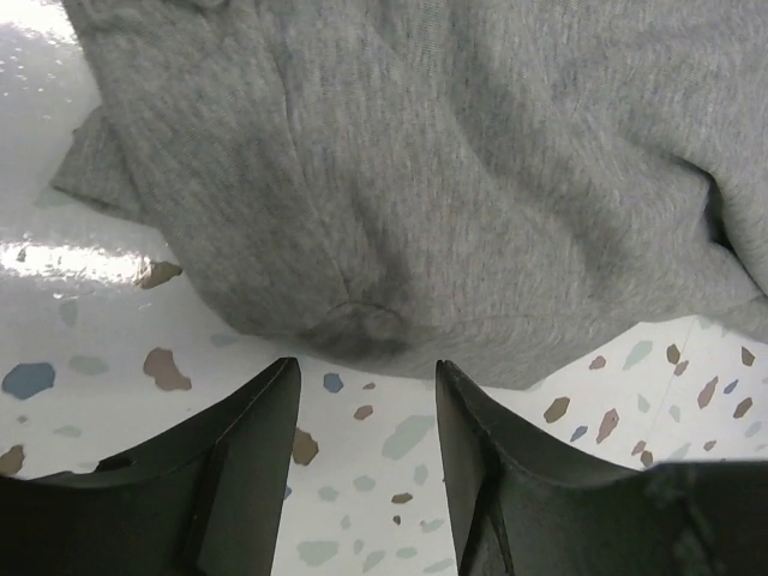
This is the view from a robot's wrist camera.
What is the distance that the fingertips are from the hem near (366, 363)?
1.3 in
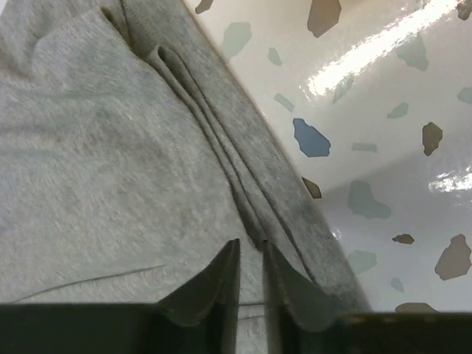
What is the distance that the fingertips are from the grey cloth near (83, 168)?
5.2 in
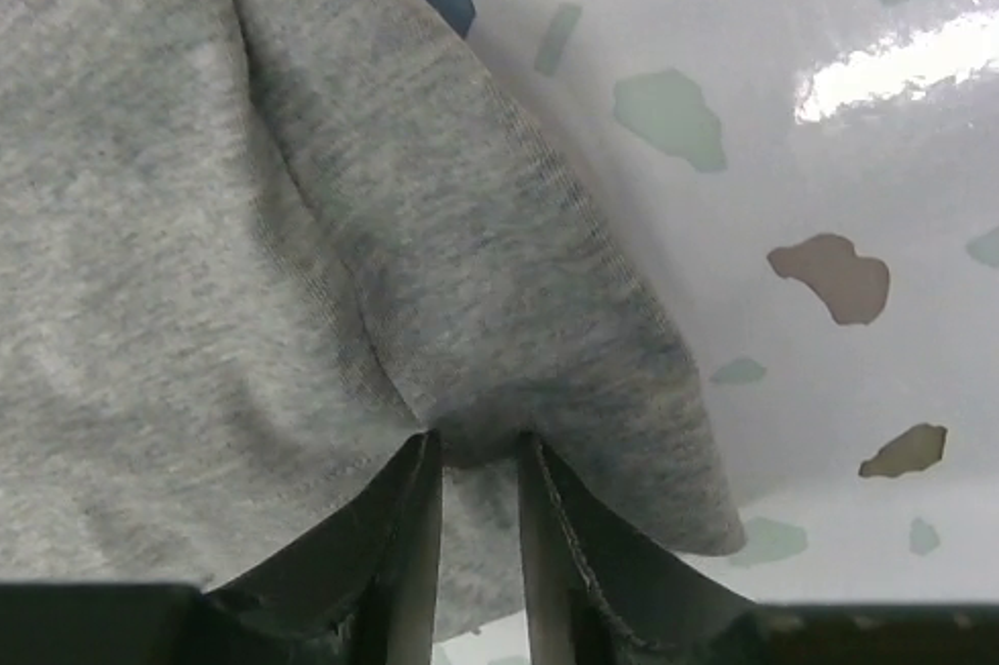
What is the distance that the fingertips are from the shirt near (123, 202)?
3.0 in
